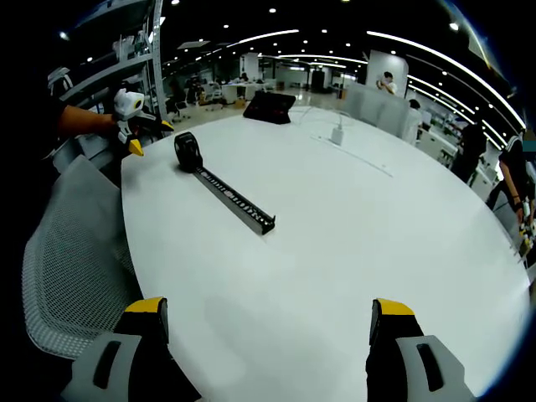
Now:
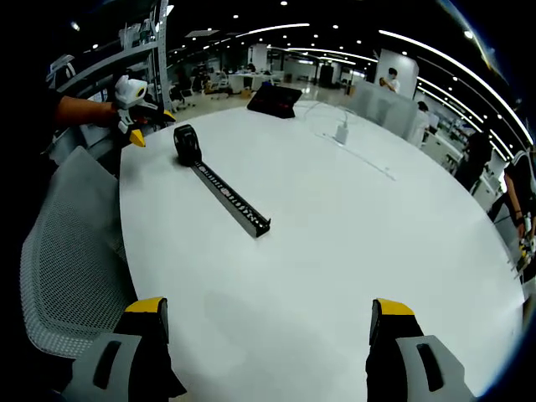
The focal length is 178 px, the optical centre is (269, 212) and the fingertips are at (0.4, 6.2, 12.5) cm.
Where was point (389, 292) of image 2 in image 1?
[392, 292]
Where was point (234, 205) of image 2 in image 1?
[238, 206]
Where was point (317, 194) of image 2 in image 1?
[318, 193]
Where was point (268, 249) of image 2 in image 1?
[274, 246]
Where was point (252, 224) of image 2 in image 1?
[257, 222]
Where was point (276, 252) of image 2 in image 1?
[281, 250]
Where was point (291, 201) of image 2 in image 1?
[293, 200]
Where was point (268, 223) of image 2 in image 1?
[273, 221]
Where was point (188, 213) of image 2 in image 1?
[193, 216]
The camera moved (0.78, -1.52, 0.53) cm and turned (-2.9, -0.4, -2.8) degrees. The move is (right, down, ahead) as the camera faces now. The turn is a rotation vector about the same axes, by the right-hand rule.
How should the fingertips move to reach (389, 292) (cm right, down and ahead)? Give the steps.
Same point in image 1: (392, 292)
Lens distortion: too large to triangulate
Estimated depth ~ 18.6 cm
Right of the camera ~ 16.5 cm
Down from the camera ~ 11.0 cm
From the fingertips = (right, down, depth) - fingertips = (16.5, 11.0, 18.6) - (0.4, 6.2, 12.5) = (16.1, 4.8, 6.1) cm
Between the fingers? no
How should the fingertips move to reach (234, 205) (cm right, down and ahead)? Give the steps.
Same point in image 1: (238, 206)
Lens distortion: small
Without the rotation = (238, 206) rotated by (2.9, 0.4, 2.8) degrees = (240, 195)
Parallax in y = 195 - 205 = -10 px
Pixels from centre = 195 - 212 = -17 px
Depth = (focal length * move down - pixels from centre * move ahead) / parallax = (178 * (-1.52) - (-17) * 0.53) / (-10) = (-270.56 - (-9.01)) / (-10) = -261.55 / (-10) = 26.2 cm
Right of the camera ~ -5.3 cm
Down from the camera ~ -1.1 cm
From the fingertips = (right, down, depth) - fingertips = (-5.3, -1.1, 26.2) - (0.4, 6.2, 12.5) = (-5.7, -7.3, 13.7) cm
Between the fingers? no
